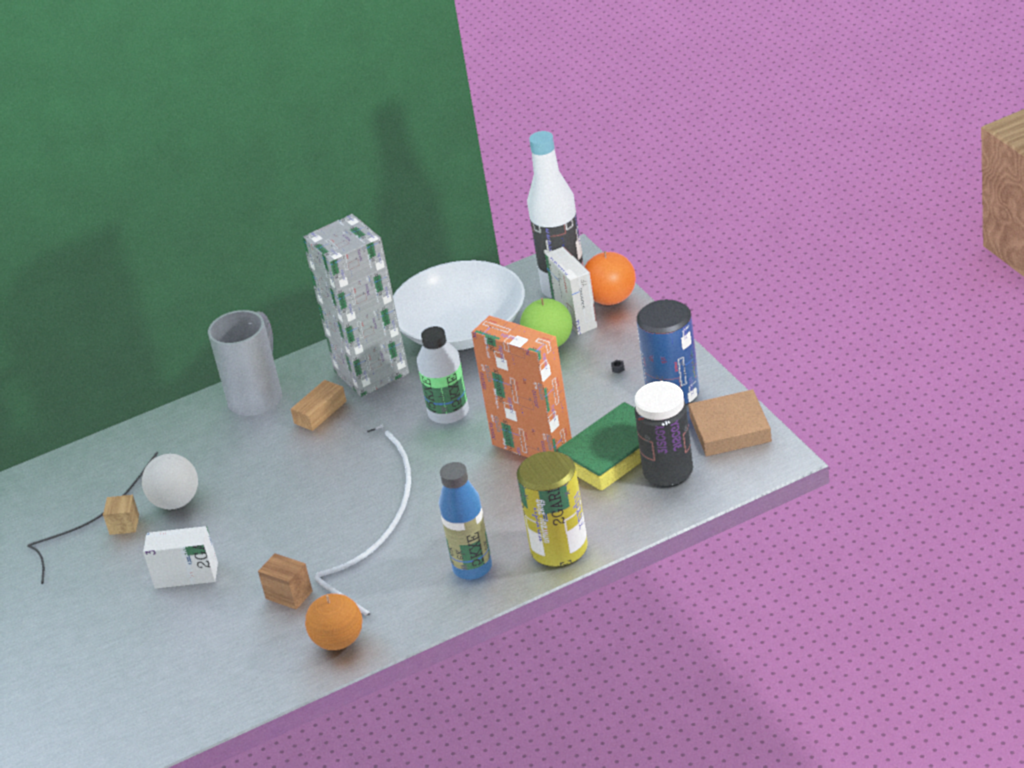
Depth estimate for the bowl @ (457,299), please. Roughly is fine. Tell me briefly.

10ft.

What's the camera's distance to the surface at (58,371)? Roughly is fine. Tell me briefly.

It's roughly 11ft from the lens.

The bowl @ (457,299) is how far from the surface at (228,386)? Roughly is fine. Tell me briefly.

Just about 1ft.

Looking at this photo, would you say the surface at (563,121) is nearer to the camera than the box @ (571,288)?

No.

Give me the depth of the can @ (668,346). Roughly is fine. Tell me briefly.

9ft from the camera.

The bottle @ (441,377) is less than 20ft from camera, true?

Yes.

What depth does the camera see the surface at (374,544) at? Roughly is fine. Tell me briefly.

It's 9ft away.

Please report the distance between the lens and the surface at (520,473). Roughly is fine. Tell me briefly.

I'd estimate 8ft.

